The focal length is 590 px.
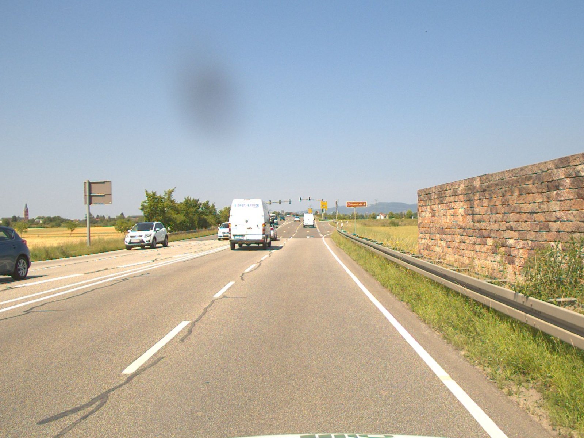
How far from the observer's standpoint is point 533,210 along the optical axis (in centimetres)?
984

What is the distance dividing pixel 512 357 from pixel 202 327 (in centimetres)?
435

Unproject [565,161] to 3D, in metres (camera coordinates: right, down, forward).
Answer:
(4.07, -0.81, 8.63)

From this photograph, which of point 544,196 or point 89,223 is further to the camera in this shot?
point 89,223

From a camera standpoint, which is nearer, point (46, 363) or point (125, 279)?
point (46, 363)

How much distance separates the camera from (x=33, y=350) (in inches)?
286

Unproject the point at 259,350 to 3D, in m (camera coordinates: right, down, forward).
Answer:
(-0.38, 1.50, 7.09)

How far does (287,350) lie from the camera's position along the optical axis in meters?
7.05

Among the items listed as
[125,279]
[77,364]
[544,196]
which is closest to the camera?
[77,364]

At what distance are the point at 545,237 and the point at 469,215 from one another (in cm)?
366

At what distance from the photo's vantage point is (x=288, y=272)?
1771cm

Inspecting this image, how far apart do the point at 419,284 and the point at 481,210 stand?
2.21 meters

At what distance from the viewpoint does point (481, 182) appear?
490 inches

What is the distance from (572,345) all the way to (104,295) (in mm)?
9670

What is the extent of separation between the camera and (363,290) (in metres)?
13.1

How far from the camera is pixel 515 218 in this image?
34.8ft

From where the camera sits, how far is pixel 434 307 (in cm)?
972

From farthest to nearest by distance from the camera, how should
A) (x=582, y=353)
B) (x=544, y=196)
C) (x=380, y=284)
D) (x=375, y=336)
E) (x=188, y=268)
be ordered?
(x=188, y=268), (x=380, y=284), (x=544, y=196), (x=375, y=336), (x=582, y=353)

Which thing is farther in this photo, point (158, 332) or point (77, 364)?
point (158, 332)

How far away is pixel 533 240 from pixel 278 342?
16.5ft

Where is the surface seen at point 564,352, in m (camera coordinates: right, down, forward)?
(2.49, 1.16, 5.30)

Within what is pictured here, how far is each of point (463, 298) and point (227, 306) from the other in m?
4.37

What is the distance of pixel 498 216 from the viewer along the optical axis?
37.5ft
